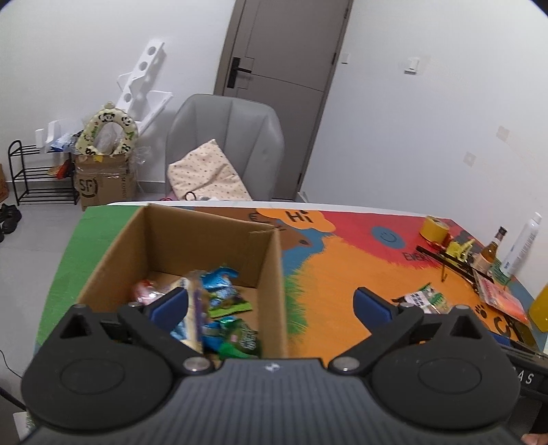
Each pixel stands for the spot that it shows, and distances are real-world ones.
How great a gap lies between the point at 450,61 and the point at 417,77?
23.7cm

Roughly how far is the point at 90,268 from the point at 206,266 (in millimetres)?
172

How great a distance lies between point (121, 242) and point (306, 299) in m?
0.247

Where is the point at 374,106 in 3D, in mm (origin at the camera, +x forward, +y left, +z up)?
(1354, -630, 754)

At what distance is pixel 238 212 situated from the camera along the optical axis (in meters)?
0.502

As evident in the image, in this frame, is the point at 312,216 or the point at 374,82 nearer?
the point at 312,216

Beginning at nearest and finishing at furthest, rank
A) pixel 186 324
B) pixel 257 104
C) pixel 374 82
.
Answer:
pixel 186 324 → pixel 257 104 → pixel 374 82

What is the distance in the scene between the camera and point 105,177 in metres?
1.370

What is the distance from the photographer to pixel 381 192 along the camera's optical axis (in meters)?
1.341

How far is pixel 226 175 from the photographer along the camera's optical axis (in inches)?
39.00

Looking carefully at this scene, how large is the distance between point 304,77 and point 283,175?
0.857 metres

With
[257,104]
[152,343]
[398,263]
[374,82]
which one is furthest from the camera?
[374,82]

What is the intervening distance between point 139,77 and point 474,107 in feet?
6.060

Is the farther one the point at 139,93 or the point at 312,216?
the point at 139,93

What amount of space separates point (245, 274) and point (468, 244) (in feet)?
1.883

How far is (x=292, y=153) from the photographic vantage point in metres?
2.069

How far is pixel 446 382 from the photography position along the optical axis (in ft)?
0.144

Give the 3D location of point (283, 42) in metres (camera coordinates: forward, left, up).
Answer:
(1.507, -0.083, 1.365)

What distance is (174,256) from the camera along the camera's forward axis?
0.977ft

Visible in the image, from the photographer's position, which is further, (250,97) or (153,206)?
(250,97)

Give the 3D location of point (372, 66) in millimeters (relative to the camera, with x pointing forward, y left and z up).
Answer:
(1318, -651, 1059)

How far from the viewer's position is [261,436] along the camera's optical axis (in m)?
0.037

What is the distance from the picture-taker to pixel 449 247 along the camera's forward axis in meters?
0.547
